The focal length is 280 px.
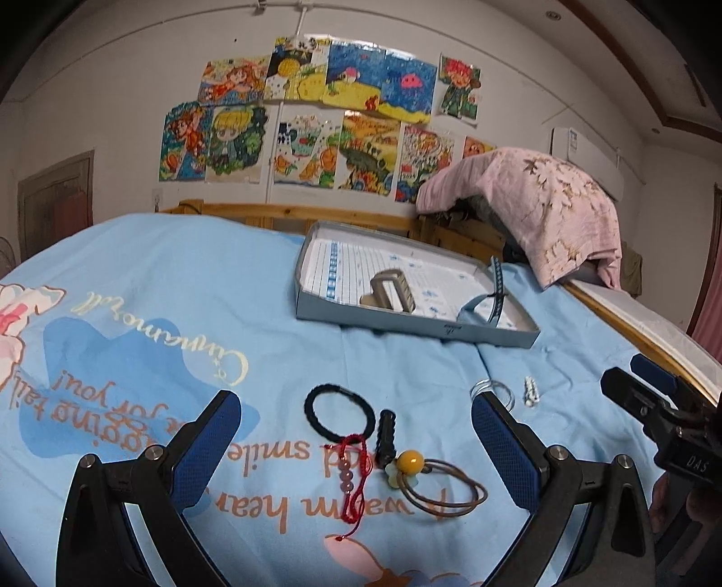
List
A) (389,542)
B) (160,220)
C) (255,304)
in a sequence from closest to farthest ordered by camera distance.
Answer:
(389,542) < (255,304) < (160,220)

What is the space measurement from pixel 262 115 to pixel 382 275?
3.524 feet

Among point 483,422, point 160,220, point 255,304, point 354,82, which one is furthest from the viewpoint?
point 354,82

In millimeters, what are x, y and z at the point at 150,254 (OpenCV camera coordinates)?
(-247, -72, 262)

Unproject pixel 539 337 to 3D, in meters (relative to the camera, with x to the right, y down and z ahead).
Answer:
(0.289, 0.037, 0.370)

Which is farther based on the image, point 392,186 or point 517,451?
point 392,186

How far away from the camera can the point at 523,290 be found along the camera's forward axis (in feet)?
1.59

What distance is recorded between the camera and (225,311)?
271 millimetres

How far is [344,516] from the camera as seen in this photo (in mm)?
131

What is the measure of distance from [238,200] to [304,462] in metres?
1.17

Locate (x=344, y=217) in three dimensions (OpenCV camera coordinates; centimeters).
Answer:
(-5.4, -41.5, 113.9)

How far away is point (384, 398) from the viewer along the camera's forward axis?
24.0 cm

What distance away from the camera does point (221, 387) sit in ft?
0.67

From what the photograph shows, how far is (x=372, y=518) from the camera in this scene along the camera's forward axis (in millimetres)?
132

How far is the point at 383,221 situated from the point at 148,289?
1.08 m

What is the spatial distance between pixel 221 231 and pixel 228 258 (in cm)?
6.3

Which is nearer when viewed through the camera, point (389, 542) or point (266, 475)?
point (389, 542)

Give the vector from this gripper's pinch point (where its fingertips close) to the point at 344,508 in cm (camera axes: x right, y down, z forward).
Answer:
(-0.7, 8.1, 0.7)

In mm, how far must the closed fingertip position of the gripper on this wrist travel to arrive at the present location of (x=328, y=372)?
127

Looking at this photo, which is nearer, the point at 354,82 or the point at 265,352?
the point at 265,352

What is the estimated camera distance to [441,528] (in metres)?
0.12

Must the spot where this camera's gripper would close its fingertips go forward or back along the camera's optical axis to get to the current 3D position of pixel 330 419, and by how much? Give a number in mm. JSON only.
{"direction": "forward", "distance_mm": 73}

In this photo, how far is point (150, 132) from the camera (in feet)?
2.60

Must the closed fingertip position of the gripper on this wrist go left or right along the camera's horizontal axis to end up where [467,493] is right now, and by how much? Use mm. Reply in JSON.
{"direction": "right", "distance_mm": 72}

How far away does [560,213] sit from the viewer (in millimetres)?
482

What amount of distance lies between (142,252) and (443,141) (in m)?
1.29

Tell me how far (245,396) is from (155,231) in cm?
28.6
